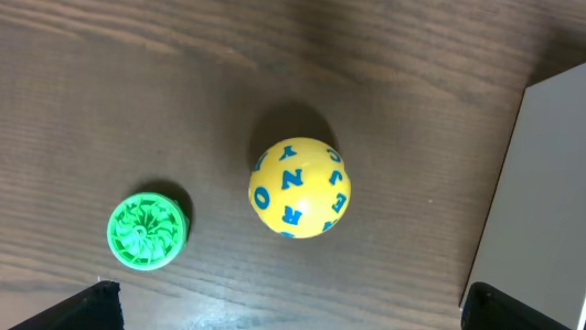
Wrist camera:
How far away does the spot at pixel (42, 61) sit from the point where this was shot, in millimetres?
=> 267 mm
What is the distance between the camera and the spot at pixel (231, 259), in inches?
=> 10.4 in
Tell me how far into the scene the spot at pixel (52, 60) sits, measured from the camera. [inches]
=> 10.5 in
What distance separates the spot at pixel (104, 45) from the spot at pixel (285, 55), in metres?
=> 0.138 m
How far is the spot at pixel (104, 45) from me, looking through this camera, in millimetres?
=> 272 mm
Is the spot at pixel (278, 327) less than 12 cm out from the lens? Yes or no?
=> No
